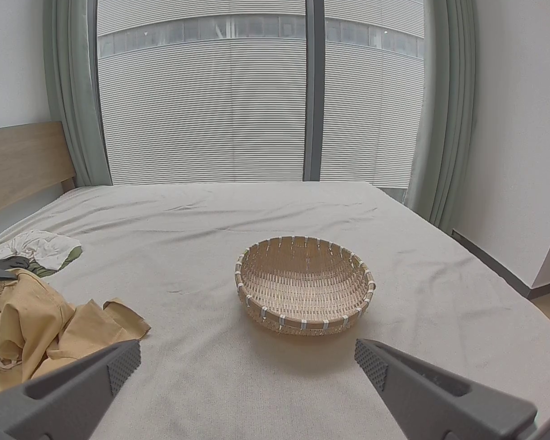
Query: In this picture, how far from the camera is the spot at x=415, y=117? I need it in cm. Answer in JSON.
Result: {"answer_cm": 134.8}
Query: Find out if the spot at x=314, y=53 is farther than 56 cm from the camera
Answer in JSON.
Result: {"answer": true}
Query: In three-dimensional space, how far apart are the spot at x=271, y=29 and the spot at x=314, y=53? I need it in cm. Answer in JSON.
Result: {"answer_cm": 31.8}
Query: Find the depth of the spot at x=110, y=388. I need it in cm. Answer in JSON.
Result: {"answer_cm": 6.0}
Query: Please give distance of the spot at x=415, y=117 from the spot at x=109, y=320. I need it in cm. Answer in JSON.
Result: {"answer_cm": 179.2}
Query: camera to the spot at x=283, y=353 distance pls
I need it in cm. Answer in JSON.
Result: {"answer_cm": 35.1}
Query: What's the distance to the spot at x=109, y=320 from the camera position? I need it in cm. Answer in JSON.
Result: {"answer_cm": 32.5}
